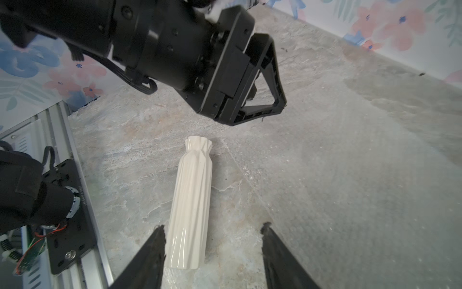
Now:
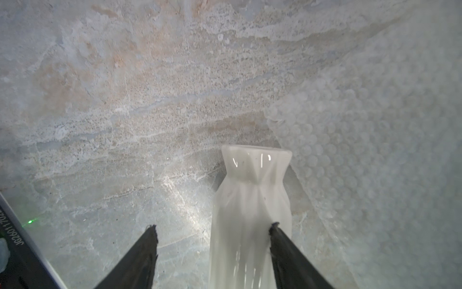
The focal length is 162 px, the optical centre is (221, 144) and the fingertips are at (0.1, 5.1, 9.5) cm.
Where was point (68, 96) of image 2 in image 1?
[135, 134]
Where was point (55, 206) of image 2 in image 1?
[111, 184]
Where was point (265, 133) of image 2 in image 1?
[220, 145]
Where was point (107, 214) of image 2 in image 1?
[138, 186]
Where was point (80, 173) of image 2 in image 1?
[130, 166]
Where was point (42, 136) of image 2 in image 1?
[117, 150]
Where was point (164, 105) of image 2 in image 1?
[177, 136]
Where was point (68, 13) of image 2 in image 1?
[145, 106]
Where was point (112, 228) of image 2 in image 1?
[139, 194]
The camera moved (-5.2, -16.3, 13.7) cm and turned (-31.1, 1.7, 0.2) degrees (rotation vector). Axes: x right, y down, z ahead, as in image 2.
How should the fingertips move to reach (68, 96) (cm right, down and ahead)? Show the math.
In image 1: (135, 134)
Lens distortion: small
Corrected for the turn = (135, 134) rotated by (31.1, -1.7, -0.2) degrees = (109, 31)
Parallax in y = 31 - 96 = -65 px
Pixels from centre = 31 - 144 = -113 px
Depth = (focal length * move down - pixels from centre * move ahead) / parallax = (162 * (-16.3) - (-113) * 13.7) / (-65) = (-2640.6 - (-1548.1)) / (-65) = -1092.5 / (-65) = 16.8 cm
Right of the camera ≈ -15.8 cm
Down from the camera ≈ -4.7 cm
Offset = (right, down, depth) - fingertips = (-15.8, -4.7, 16.8) - (0.1, 5.1, 9.5) = (-15.9, -9.8, 7.3) cm
Between the fingers? no
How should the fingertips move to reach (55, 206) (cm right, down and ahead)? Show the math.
In image 1: (111, 184)
Lens distortion: small
Corrected for the turn = (111, 184) rotated by (31.1, -1.7, -0.2) degrees = (102, 94)
Parallax in y = 94 - 206 = -112 px
Pixels from centre = 94 - 144 = -50 px
Depth = (focal length * move down - pixels from centre * move ahead) / parallax = (162 * (-16.3) - (-50) * 13.7) / (-112) = (-2640.6 - (-685)) / (-112) = -1955.6 / (-112) = 17.5 cm
Right of the camera ≈ -17.9 cm
Down from the camera ≈ 6.3 cm
Offset = (right, down, depth) - fingertips = (-17.9, 6.3, 17.5) - (0.1, 5.1, 9.5) = (-18.0, 1.2, 8.0) cm
Between the fingers? no
